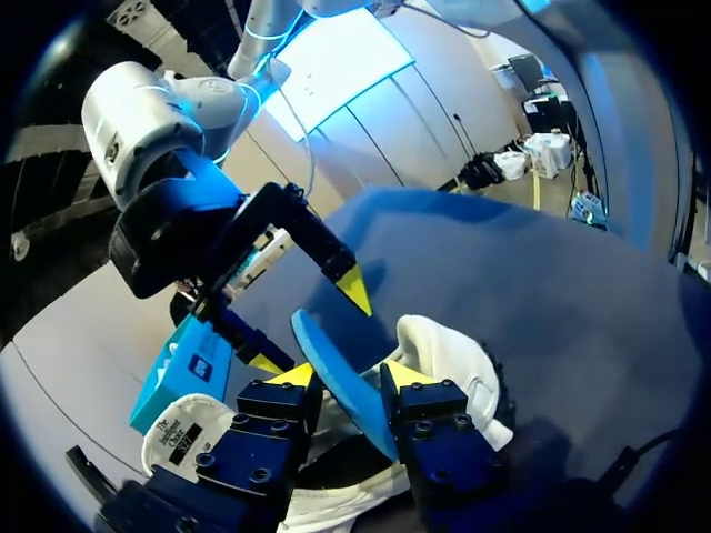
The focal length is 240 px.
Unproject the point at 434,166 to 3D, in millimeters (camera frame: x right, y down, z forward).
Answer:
(780, -1014, 1992)

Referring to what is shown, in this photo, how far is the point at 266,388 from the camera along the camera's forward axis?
0.08m

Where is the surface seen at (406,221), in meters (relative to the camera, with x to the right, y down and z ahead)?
(0.111, -0.106, 0.478)

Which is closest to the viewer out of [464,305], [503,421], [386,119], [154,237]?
[154,237]

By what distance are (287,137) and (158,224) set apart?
2070mm

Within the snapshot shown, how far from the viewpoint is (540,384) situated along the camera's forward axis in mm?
126

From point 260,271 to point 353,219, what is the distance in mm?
1416

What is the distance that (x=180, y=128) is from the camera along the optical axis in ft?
0.38

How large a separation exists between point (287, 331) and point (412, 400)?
40.7cm

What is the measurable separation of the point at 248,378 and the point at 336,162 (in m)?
1.90

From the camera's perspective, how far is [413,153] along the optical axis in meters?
1.91

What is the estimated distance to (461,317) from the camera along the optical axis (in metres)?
0.23

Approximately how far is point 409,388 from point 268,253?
1756 mm

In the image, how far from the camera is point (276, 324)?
0.50 metres

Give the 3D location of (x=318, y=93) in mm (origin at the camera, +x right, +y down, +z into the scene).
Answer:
(-235, -1191, 1227)

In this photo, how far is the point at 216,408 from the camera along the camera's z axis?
10.8 centimetres

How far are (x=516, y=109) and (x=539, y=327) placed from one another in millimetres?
2846

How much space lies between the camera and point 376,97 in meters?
1.62

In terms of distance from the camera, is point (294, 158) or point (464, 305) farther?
point (294, 158)

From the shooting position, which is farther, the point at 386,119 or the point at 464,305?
the point at 386,119

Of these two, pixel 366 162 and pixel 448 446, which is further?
pixel 366 162

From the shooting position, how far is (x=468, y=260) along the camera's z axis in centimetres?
28.4

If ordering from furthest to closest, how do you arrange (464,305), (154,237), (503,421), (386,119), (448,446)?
(386,119) → (464,305) → (503,421) → (154,237) → (448,446)
